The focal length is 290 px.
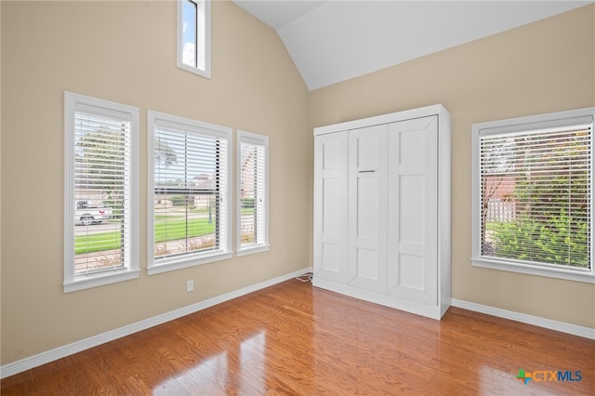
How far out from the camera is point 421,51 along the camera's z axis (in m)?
3.63

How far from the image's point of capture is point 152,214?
296 centimetres

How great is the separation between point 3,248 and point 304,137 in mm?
3807

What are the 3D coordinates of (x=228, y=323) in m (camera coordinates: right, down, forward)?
(-0.71, 1.30, 2.99)

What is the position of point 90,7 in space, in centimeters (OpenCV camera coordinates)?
(-178, -164, 250)

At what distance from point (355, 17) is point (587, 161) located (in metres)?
2.92

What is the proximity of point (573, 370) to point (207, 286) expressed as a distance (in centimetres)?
339

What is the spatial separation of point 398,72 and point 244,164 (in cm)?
238

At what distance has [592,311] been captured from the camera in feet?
8.79

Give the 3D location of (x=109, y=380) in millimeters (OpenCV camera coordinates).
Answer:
(-1353, 1313, 2088)

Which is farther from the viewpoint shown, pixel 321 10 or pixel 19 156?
pixel 321 10

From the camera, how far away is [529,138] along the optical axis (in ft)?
9.87

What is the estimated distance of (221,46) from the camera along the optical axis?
3.55 m

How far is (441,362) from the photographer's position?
91.1 inches

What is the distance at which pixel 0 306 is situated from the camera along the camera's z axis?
2.09 metres

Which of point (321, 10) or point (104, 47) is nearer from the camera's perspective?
point (104, 47)

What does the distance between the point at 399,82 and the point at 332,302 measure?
9.82 feet

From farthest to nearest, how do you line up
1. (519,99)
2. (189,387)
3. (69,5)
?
(519,99), (69,5), (189,387)

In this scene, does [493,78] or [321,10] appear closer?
[493,78]

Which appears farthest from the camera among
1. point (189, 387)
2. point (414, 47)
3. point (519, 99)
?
point (414, 47)

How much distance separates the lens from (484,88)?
3227 millimetres

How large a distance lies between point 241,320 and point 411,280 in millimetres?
1923

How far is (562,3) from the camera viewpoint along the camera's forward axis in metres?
2.75
